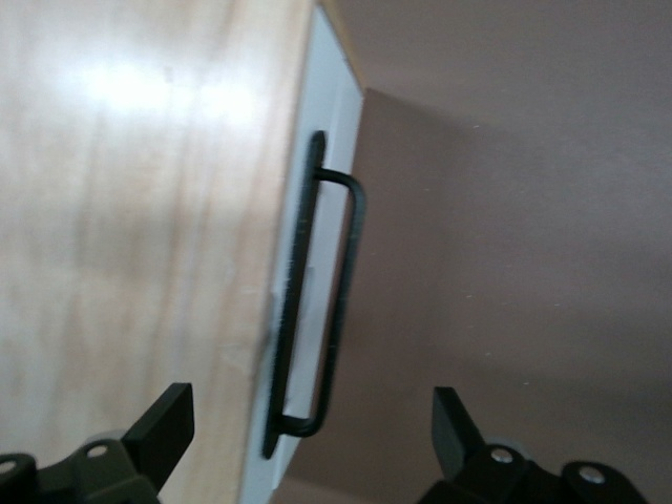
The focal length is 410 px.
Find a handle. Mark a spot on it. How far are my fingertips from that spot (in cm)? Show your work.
Where the fingertips would meet: pixel (313, 410), depth: about 16.4 cm
Handle: pixel (278, 422), depth: about 22.4 cm
Forward = object depth - fingertip depth = 22.4 - 16.4 = 6.0 cm
Right of the fingertips: about -2.3 cm
Down from the fingertips: about 3.0 cm
Total distance = sqrt(forward^2 + right^2 + down^2) = sqrt(6.0^2 + (-2.3)^2 + 3.0^2) = 7.1 cm
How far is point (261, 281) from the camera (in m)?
0.191
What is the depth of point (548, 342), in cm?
37.3
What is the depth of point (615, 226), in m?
0.351
